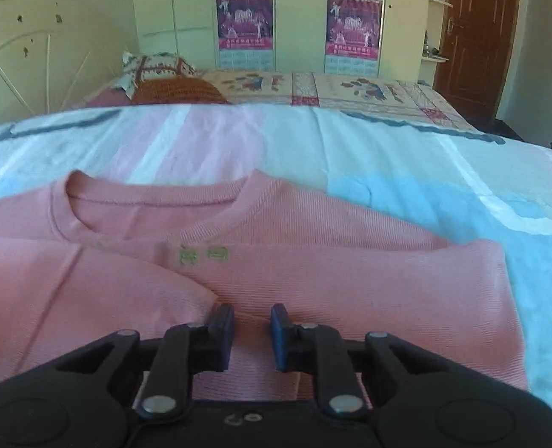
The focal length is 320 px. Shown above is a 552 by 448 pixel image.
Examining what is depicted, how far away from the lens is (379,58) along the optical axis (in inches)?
77.72

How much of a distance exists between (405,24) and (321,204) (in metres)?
2.301

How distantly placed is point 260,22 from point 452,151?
6.547 feet

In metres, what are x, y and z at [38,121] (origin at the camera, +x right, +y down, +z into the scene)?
(-0.376, -0.174, 0.388)

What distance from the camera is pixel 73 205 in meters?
0.228

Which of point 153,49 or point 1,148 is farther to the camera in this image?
point 153,49

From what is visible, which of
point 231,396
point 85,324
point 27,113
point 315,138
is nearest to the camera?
point 231,396

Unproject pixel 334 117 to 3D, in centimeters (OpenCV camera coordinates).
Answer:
(6.8, -12.3, 35.2)

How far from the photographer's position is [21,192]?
9.44 inches

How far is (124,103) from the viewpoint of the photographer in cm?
111.1

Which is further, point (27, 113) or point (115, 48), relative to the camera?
point (115, 48)

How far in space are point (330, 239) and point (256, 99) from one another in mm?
1176

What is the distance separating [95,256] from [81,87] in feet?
5.091

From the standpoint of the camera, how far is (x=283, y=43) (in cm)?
192.3

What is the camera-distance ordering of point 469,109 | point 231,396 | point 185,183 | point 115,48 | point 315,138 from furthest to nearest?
point 469,109
point 115,48
point 315,138
point 185,183
point 231,396

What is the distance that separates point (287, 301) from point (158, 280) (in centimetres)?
7.2

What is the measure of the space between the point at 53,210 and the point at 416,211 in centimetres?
29.5

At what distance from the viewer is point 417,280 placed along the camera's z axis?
175 millimetres

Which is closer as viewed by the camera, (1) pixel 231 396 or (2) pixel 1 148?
(1) pixel 231 396

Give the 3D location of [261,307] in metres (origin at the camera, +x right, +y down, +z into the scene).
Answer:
(-0.007, 0.043, 0.161)

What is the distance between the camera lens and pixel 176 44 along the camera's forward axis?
189.3cm

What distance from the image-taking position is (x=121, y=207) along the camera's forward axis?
0.748 ft

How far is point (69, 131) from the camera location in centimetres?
35.0
